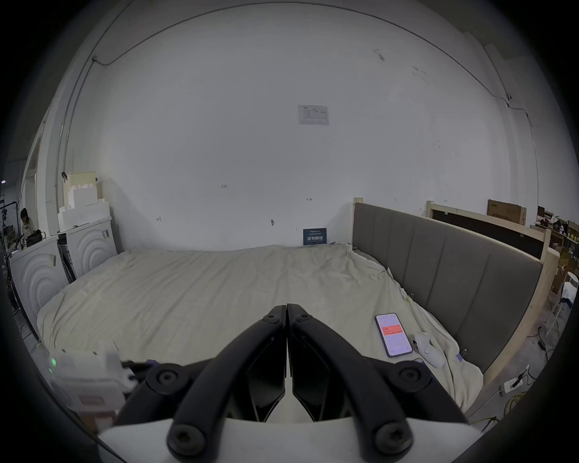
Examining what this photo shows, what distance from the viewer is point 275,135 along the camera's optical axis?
3.536 ft

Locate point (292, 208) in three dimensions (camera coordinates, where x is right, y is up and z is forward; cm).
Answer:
(1.8, 16.9, 121.1)

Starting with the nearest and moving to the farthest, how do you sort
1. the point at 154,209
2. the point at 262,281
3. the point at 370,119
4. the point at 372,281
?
the point at 372,281 < the point at 262,281 < the point at 370,119 < the point at 154,209

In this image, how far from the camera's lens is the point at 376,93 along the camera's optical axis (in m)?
1.001

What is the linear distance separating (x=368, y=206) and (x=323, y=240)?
462 millimetres

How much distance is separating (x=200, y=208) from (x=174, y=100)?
98.6cm

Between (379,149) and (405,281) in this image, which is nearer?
(405,281)

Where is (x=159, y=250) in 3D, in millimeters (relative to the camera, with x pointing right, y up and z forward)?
(-1089, -152, 1160)

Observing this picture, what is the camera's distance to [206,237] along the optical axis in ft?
3.997

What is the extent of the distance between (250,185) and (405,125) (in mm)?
1409

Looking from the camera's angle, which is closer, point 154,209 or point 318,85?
point 318,85

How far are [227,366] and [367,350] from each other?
1.548 feet

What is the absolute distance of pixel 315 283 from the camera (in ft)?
2.305

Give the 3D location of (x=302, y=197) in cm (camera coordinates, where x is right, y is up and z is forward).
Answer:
(9.3, 24.7, 119.6)

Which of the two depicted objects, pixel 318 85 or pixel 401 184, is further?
pixel 401 184

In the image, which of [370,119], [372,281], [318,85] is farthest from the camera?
[370,119]

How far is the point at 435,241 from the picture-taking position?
1.352ft

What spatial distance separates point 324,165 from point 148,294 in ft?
4.268

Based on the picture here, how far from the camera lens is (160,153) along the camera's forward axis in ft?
3.381

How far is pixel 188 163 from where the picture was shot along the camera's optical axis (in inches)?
42.39

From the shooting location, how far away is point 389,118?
1.060 meters

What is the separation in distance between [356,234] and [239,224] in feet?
2.701

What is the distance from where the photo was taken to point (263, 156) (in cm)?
111.0
